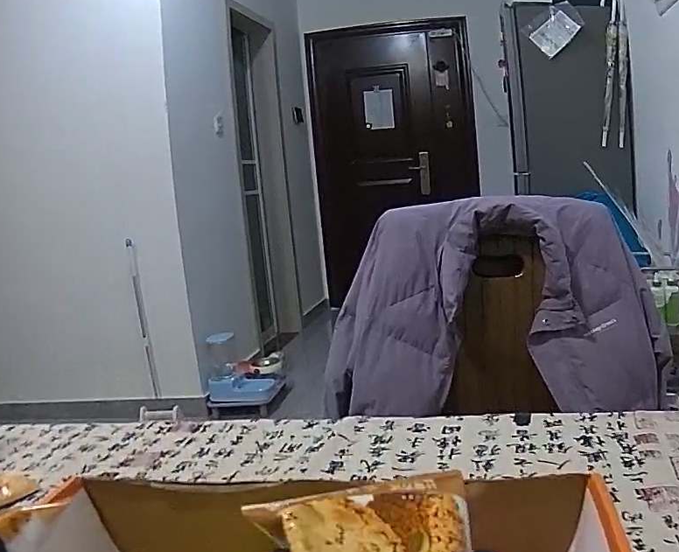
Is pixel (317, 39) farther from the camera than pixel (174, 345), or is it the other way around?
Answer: Pixel (317, 39)
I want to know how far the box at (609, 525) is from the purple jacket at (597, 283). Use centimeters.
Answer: Approx. 88cm
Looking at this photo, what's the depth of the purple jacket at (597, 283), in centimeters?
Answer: Approx. 108cm
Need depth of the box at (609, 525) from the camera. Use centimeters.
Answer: Approx. 27cm
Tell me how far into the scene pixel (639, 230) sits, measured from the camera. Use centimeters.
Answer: Approx. 259cm
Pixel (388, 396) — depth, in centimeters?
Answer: Approx. 116cm
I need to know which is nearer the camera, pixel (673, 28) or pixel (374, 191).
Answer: Pixel (673, 28)
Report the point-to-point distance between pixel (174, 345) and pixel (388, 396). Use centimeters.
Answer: Approx. 192cm
